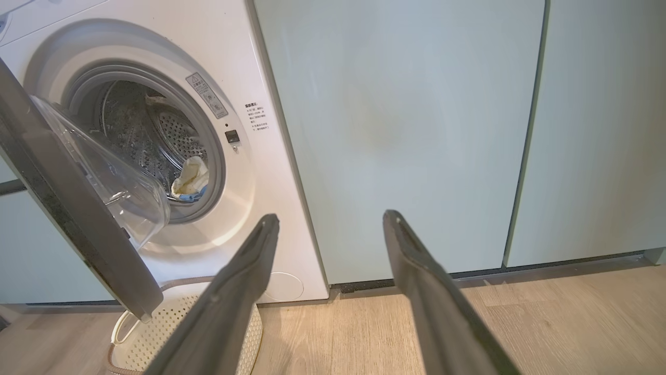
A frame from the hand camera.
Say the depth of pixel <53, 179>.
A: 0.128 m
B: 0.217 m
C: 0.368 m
B
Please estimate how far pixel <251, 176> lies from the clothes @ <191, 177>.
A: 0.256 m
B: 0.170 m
A
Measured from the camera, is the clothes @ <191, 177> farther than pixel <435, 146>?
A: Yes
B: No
A
